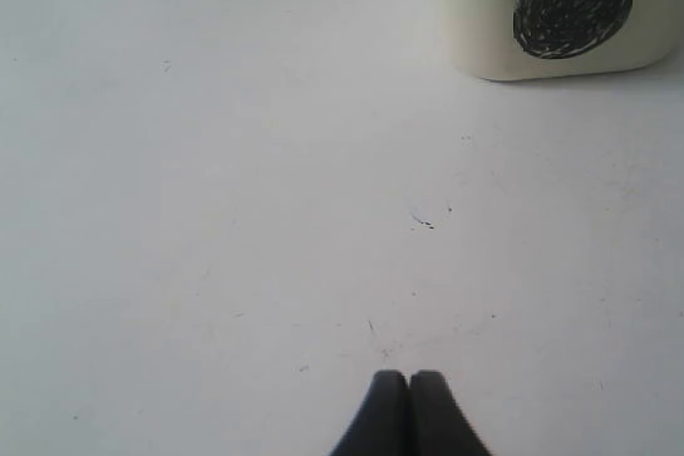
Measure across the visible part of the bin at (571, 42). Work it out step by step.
Actual span ≈ 14.9 cm
Edge pixels: (443, 28), (683, 28)
Span in pixels = 683 − 443 = 240 px
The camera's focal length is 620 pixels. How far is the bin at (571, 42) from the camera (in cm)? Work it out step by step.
Depth = focal length × actual span ÷ span in pixels = 620 × 14.9 ÷ 240 = 38.5 cm
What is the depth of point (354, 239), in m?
0.320
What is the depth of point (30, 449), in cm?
24.9
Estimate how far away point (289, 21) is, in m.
0.499
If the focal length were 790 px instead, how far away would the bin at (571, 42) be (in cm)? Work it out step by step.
Depth = focal length × actual span ÷ span in pixels = 790 × 14.9 ÷ 240 = 49.0 cm
